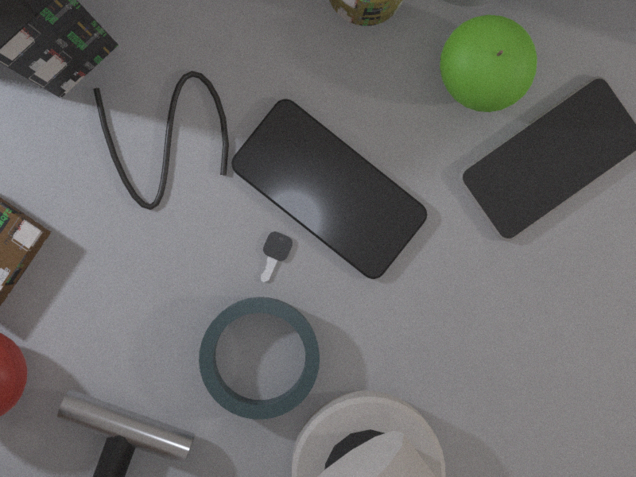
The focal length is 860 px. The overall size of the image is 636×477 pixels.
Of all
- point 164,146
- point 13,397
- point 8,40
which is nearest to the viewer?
point 8,40

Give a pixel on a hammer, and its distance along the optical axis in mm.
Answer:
(123, 432), 697 mm

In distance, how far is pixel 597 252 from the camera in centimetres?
73.2

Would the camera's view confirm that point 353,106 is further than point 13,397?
Yes

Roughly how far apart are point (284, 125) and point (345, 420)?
24.8cm

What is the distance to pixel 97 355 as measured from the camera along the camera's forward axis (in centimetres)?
72.2

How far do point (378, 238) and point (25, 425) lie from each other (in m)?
0.335

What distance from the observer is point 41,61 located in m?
0.625

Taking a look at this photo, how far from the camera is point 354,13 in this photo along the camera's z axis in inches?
27.08

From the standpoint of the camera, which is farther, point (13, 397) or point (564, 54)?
point (564, 54)

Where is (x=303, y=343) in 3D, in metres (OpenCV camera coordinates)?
(-0.012, 0.086, 0.702)

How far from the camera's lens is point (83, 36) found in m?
0.646

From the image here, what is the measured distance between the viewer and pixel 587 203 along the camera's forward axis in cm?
73.2

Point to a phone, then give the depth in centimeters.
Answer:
(329, 188), 71.9 centimeters

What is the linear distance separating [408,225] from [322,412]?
170 mm

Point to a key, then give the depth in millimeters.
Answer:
(275,252), 723 millimeters

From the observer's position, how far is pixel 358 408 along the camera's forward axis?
69.3 centimetres

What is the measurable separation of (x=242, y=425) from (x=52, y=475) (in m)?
0.165

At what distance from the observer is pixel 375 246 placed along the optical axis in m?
0.720

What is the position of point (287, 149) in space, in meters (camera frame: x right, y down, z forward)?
(-0.026, -0.074, 0.718)
